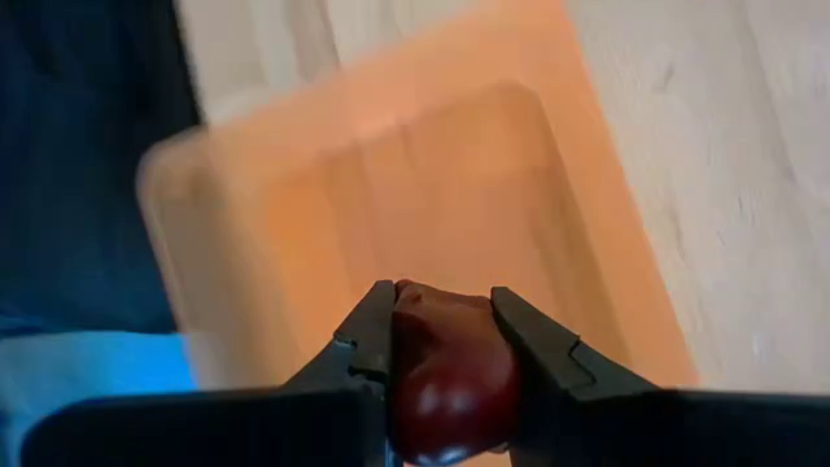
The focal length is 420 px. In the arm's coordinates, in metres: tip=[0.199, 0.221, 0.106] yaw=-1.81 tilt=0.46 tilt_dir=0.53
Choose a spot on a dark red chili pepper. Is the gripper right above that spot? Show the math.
Dark red chili pepper: at (446, 376)
Spot straight below the gripper: (455, 303)
Offset right in the image ≈ 0.008 m (as if seen from straight overhead; perspective puts the point's pixel left of the landing spot)
Offset up in the image ≈ -0.004 m
Image right, in the arm's axes = (cos(yaw), sin(yaw)) = (cos(-1.81), sin(-1.81)) = (-0.237, -0.972)
Image up, in the arm's axes = (-sin(yaw), cos(yaw)) = (0.972, -0.237)
Move = offset right · image right + offset up · image up = 0.008 · (-0.237, -0.972) + (-0.004) · (0.972, -0.237) = (-0.006, -0.007) m
Goal = tip + move = (0.199, 0.221) + (-0.006, -0.007) = (0.193, 0.214) m
Length of the move = √((-0.006)² + (-0.007)²) = 0.009 m
Lined up (within 0.02 m)? 0.009 < 0.02, so yes
